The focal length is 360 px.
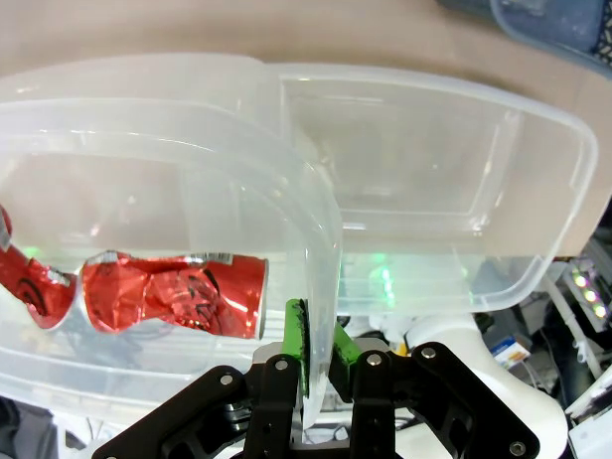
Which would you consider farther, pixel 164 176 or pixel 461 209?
pixel 461 209

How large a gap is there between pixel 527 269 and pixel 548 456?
0.235m

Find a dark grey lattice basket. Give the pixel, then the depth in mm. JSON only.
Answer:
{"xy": [539, 19], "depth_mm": 148}

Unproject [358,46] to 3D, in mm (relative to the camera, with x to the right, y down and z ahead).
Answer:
(44, -153, 272)

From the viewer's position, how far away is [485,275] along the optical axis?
0.370m

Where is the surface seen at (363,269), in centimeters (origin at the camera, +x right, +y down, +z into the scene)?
(6.2, 4.3, 38.7)

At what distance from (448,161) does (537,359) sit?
203.4cm

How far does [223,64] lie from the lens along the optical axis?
0.273 m

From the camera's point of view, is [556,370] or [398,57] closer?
[398,57]

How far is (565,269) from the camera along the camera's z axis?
1667 millimetres

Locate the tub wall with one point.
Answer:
[231,132]

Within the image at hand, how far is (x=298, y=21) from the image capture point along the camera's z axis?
0.258 m

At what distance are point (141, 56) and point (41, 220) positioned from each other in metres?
0.223

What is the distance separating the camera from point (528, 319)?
190.4 centimetres

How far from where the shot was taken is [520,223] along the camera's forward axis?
1.266ft

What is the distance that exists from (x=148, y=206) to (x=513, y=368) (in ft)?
5.887

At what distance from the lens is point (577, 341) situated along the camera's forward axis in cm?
119.5

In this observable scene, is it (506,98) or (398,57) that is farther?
(398,57)

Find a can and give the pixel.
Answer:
(173, 293)

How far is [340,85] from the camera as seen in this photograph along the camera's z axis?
29.3 cm
